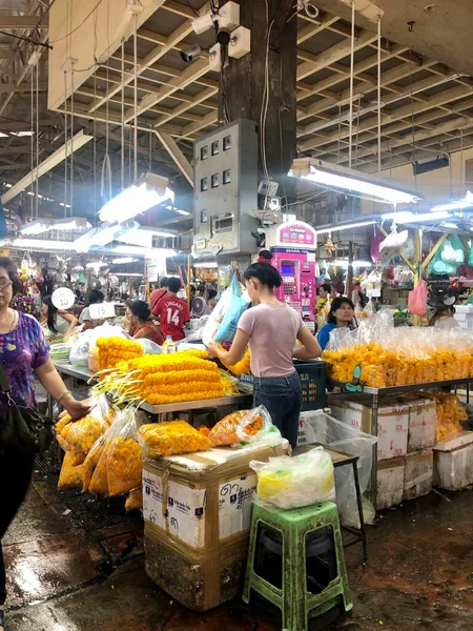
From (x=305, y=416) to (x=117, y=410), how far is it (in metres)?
1.49

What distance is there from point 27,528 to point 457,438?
3801 mm

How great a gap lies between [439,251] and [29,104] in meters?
8.18

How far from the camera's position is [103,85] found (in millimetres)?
7629

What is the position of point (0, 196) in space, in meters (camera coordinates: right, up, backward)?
(-7.03, 3.55, -15.04)

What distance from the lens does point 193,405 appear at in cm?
359

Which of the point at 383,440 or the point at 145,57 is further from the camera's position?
the point at 145,57

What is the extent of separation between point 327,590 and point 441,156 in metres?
9.81

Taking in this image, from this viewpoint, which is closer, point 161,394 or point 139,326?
point 161,394

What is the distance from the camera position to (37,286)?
12695 millimetres

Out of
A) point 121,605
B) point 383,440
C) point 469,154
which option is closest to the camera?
point 121,605

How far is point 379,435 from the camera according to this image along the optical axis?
4.16 meters

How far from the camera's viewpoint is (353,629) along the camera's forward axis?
2662 mm

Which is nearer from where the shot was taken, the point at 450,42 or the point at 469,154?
the point at 450,42

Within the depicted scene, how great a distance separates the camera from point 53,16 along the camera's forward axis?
7422 mm

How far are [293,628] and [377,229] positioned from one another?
1343cm

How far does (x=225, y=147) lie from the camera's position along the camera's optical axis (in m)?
5.34

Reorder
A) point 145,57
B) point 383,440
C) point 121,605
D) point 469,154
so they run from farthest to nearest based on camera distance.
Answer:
point 469,154
point 145,57
point 383,440
point 121,605

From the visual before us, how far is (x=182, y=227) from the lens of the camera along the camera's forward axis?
16.6m

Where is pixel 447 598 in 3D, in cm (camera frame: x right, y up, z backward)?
(123, -166, -296)

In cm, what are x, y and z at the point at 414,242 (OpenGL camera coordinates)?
(295, 121, -836)

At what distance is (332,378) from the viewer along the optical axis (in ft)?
14.3

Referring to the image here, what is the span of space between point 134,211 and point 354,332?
2.61m
